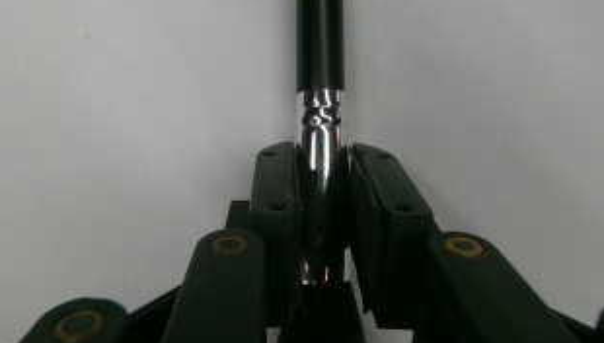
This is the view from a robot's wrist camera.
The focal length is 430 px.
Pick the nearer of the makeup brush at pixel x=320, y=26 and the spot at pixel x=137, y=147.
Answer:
The nearer one is the makeup brush at pixel x=320, y=26.
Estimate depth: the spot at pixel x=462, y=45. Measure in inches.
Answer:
Close to 4.4 inches.
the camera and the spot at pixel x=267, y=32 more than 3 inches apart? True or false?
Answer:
true
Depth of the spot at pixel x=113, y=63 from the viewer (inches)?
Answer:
Somewhere near 4.4 inches.
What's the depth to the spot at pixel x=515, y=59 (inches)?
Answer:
Roughly 4.4 inches from the viewpoint.
